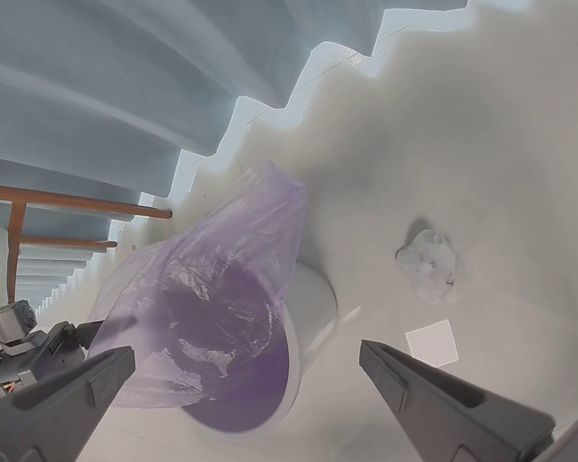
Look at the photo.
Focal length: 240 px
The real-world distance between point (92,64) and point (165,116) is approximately 6.5 in.
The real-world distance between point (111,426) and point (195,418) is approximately 40.3 in.
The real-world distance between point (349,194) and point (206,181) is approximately 14.3 in.
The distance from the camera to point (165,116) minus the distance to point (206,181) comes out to -7.9 in.
